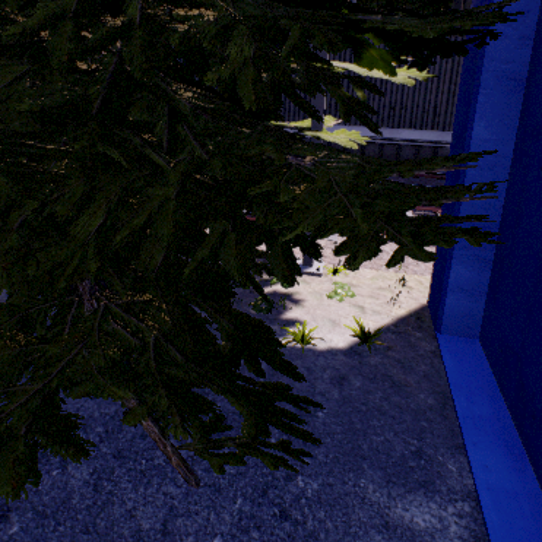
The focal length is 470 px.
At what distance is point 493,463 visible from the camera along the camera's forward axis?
4343 millimetres

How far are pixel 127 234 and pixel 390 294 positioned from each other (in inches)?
215

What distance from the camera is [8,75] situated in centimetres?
337

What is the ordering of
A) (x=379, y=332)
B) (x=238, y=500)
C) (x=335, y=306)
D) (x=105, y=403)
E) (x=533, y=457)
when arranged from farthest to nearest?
(x=335, y=306) → (x=379, y=332) → (x=105, y=403) → (x=533, y=457) → (x=238, y=500)

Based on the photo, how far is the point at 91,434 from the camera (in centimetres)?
441

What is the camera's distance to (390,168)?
2.75 meters

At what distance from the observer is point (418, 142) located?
39.2 feet

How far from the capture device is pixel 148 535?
360 centimetres

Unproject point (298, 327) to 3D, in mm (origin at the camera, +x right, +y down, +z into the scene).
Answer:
(325, 642, 5865)

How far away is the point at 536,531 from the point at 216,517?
91.8 inches

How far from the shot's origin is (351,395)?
16.8ft

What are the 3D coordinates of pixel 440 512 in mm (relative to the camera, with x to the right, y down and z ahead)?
(1283, 1792, 3938)

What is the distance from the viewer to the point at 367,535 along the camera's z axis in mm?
3720

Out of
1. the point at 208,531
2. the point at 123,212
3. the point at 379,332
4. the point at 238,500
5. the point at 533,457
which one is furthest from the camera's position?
the point at 379,332

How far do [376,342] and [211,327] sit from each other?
6.78 feet

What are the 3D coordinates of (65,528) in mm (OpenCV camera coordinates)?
(-1488, 1804, 3603)

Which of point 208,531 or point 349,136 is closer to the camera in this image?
point 208,531

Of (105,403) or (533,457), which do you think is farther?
(105,403)

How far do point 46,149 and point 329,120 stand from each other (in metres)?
5.70

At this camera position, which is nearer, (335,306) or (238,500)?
(238,500)

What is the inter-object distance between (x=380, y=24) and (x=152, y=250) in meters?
2.35

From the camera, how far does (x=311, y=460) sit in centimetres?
431

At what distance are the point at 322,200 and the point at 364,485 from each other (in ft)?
8.68
